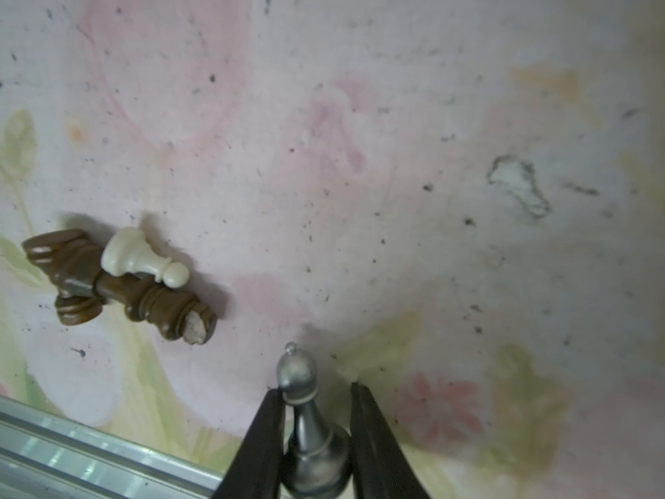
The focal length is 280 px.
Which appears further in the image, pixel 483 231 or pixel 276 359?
pixel 276 359

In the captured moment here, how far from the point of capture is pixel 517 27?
62mm

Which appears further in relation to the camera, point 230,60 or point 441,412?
point 441,412

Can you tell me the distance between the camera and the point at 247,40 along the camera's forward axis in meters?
0.071

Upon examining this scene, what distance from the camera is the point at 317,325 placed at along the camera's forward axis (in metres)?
0.094

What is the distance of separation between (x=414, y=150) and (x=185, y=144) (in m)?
0.067

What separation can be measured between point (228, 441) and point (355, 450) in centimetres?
6.8

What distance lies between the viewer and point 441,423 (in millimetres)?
98

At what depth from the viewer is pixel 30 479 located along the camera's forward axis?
0.159 metres

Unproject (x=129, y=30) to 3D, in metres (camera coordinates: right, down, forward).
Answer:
(-0.058, -0.058, 0.075)

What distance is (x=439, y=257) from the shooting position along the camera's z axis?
8.0 centimetres

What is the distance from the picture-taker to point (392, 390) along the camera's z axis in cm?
9.7

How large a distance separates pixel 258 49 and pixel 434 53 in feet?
0.144

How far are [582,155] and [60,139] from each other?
0.502 ft

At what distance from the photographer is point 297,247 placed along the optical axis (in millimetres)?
86

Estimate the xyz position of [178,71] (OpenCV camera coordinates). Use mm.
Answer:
(-44, -47, 76)

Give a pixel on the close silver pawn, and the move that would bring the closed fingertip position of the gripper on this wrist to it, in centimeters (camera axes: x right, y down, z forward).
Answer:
[308,415], offset (-0.1, -0.2, -1.1)
